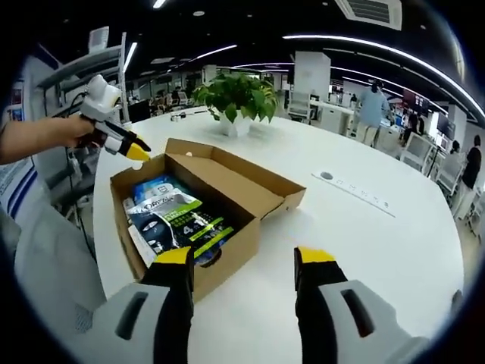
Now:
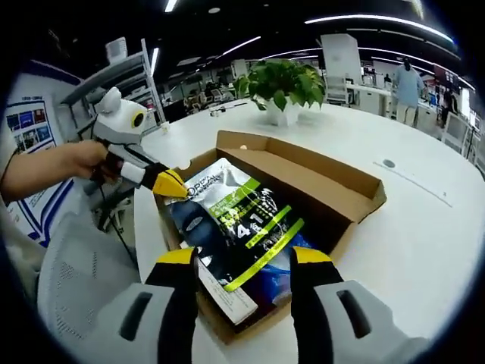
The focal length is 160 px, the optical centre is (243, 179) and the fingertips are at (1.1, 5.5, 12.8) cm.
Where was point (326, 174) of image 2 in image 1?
[258, 182]
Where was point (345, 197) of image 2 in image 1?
[264, 200]
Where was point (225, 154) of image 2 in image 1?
[171, 160]
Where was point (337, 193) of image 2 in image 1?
[257, 196]
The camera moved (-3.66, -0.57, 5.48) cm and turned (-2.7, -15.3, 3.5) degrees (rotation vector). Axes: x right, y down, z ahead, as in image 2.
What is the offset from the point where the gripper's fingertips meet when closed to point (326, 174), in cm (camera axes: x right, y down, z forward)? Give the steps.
Match in image 1: (258, 182)
Lens distortion: too large to triangulate
Depth by eye ≈ 28.8 cm
Right of the camera ≈ 16.7 cm
Down from the camera ≈ -0.9 cm
From the fingertips = (right, down, depth) - fingertips = (16.7, -0.9, 28.8) - (1.1, 5.5, 12.8) = (15.6, -6.4, 16.0) cm
Would the fingertips close on that exact spot? no
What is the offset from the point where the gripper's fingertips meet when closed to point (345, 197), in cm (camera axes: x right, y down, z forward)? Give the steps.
Match in image 1: (264, 200)
Lens distortion: too large to triangulate
Depth by eye ≈ 19.1 cm
Right of the camera ≈ 14.5 cm
Down from the camera ≈ 2.6 cm
From the fingertips = (right, down, depth) - fingertips = (14.5, 2.6, 19.1) - (1.1, 5.5, 12.8) = (13.4, -2.9, 6.3) cm
Would the fingertips close on that exact spot? no
